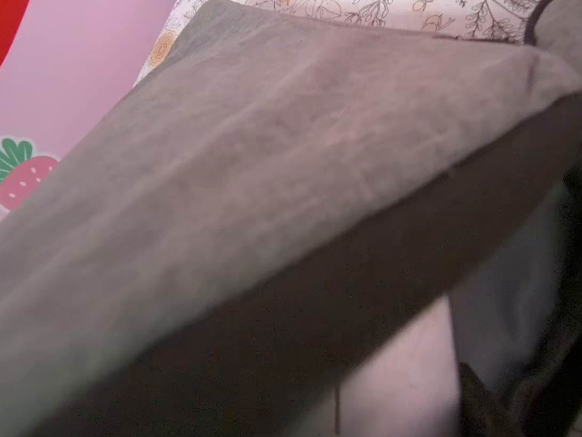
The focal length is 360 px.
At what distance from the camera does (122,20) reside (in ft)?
1.424

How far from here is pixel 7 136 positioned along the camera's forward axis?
397 millimetres

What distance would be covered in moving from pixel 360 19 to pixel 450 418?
225 millimetres

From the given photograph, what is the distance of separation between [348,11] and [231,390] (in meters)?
0.243

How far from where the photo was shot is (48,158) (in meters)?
0.422

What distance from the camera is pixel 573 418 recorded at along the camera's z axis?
103 millimetres

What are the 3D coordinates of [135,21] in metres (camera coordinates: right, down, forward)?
(-0.184, -0.222, 0.442)

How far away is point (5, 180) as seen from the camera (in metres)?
0.405

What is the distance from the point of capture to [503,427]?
2.79 inches

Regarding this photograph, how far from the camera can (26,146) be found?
0.408 m

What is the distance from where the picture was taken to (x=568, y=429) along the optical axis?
103mm

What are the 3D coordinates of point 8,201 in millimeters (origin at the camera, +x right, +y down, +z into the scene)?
(-288, -19, 411)

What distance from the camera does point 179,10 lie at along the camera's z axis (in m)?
0.416

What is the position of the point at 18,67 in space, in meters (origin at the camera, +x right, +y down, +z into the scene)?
(-0.271, -0.143, 0.388)

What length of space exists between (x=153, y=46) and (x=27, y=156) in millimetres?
181
